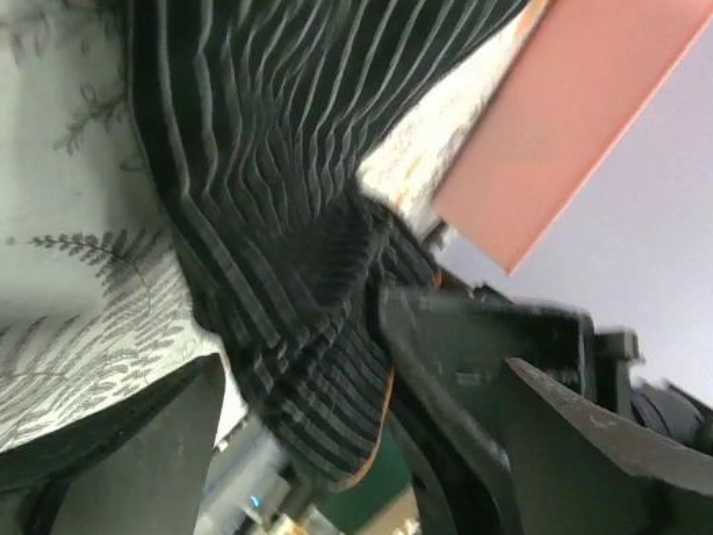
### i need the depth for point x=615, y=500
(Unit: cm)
About 7.7 cm from the camera.

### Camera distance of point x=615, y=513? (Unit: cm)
Roughly 7.6 cm.

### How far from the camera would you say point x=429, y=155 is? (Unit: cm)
Approximately 34.5 cm.

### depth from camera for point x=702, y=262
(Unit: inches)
Roughly 29.7 in.

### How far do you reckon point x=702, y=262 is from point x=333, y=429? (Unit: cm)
approx 76.5 cm

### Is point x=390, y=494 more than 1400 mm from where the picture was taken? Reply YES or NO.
NO.

